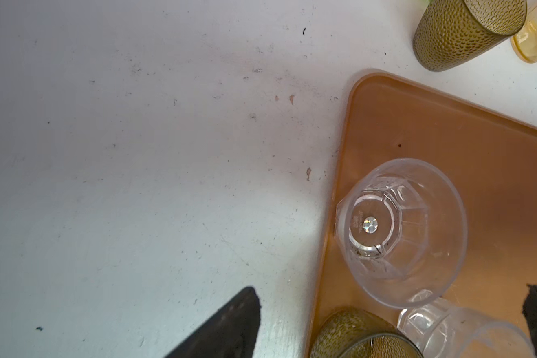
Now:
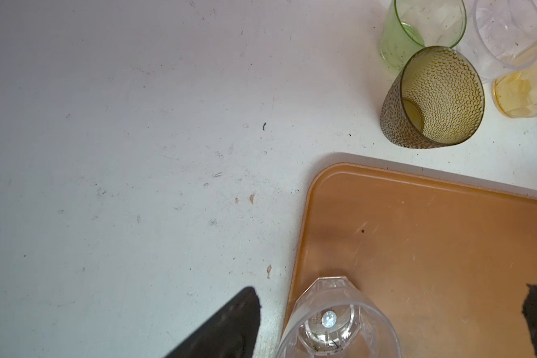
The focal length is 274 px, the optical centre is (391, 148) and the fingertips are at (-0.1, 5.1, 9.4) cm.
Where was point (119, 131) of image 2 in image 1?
[157, 11]
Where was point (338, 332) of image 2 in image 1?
[379, 239]
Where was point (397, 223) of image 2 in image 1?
[430, 142]
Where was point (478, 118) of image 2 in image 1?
[521, 21]
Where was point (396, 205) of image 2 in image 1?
[430, 125]
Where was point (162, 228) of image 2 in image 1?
[200, 115]
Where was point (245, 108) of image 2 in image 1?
[286, 11]
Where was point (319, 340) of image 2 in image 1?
[360, 246]
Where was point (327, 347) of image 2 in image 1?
[369, 252]
